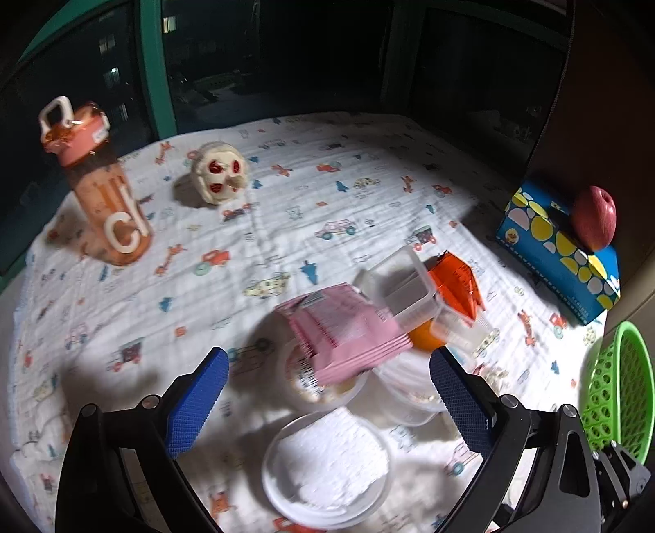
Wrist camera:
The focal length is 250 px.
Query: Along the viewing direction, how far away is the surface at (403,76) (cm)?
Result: Close to 53.4 cm.
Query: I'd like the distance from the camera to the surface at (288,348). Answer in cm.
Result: Looks like 19.0 cm.
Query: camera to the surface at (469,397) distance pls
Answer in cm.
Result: Roughly 7.1 cm from the viewpoint.
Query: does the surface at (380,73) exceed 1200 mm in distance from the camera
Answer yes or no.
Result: No
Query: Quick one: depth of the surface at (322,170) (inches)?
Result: Maybe 15.5 in.
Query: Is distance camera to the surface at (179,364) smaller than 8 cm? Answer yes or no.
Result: No
